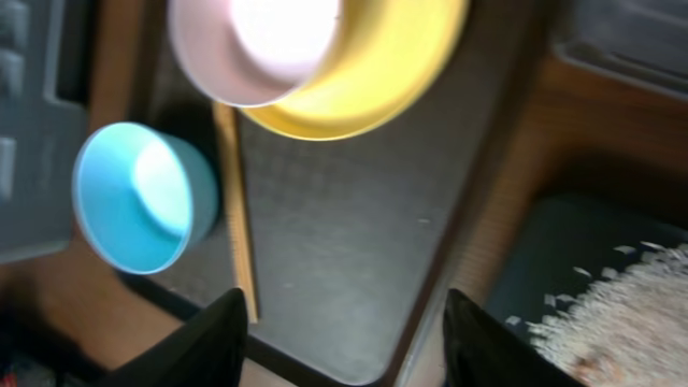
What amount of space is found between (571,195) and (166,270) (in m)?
0.337

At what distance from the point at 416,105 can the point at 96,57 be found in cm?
30.1

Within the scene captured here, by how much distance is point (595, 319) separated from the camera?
21.9 centimetres

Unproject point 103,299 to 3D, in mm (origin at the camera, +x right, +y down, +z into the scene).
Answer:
(-250, 113, 364)

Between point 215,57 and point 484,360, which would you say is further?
point 215,57

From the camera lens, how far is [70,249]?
0.372 m

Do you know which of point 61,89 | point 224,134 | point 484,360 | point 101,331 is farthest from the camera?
point 101,331

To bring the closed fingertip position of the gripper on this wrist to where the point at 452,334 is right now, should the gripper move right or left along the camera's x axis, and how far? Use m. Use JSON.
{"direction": "right", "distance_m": 0.028}

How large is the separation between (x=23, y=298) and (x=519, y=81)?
56.0cm

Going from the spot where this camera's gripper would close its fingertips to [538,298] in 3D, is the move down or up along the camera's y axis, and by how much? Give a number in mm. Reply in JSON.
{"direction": "down", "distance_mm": 35}

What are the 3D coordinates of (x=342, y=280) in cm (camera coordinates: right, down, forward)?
(0.1, 6.9, 27.2)

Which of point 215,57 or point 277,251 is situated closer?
point 215,57

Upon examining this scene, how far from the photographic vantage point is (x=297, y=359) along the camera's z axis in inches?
11.67

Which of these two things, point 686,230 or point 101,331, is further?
point 101,331

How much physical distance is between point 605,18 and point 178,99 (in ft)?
1.002

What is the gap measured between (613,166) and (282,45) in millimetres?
232

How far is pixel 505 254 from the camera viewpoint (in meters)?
0.233

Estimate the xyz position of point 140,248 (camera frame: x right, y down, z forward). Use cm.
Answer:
(-17.6, 5.0, 30.3)

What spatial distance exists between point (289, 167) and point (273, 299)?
0.374 ft

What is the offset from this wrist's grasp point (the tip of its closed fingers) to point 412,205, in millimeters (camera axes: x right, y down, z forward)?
(51, -25, 153)

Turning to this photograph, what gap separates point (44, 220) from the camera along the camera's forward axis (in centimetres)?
34.1

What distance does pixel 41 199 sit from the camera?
330mm

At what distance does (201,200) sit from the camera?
10.66 inches

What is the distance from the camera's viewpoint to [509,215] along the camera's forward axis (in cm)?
22.9

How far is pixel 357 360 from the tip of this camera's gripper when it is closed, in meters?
0.209

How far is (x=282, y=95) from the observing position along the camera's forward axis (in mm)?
244

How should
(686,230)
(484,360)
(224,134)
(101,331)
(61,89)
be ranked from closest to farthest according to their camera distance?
(484,360) < (686,230) < (224,134) < (61,89) < (101,331)
